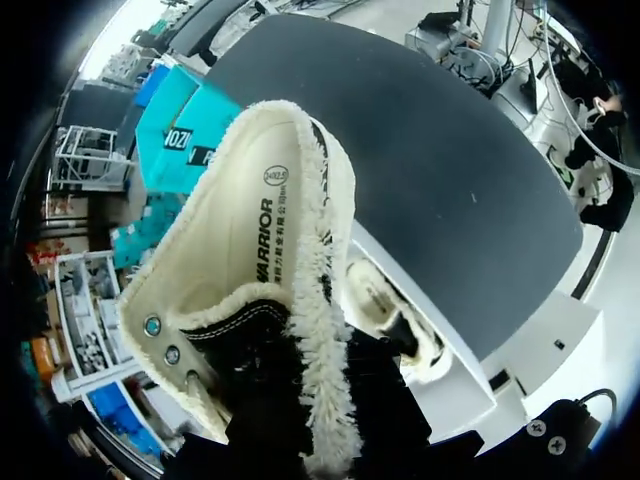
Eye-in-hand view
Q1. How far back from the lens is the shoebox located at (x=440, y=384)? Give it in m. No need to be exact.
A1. 0.30

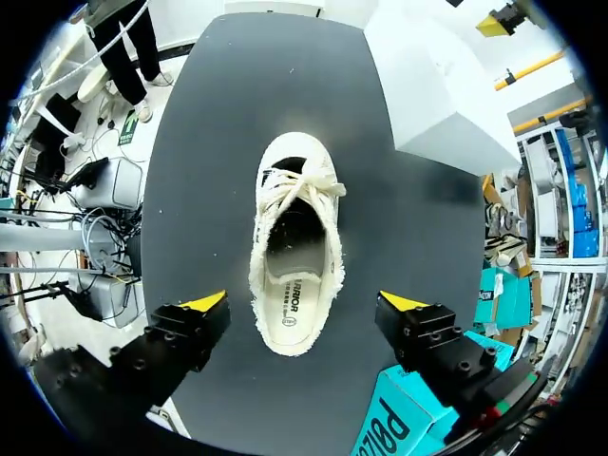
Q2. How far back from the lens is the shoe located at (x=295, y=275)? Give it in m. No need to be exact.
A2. 0.18

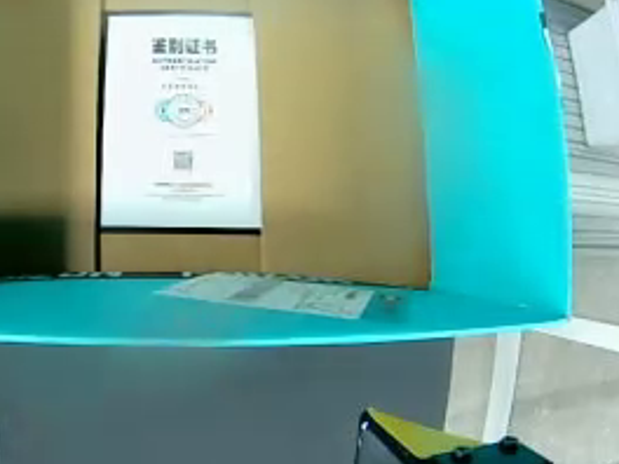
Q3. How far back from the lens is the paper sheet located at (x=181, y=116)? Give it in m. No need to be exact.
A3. 0.34

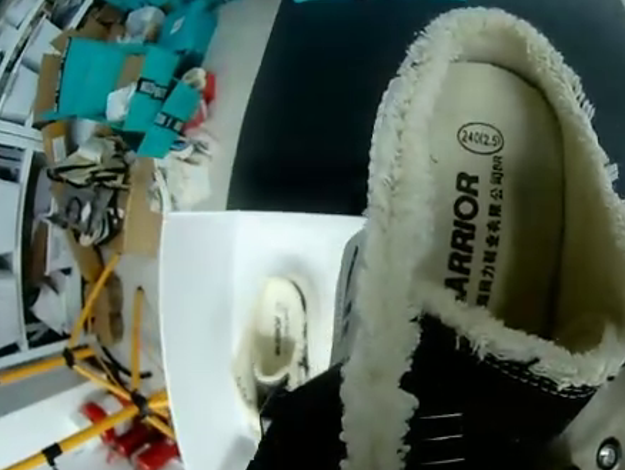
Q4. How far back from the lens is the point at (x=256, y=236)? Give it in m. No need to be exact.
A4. 0.39

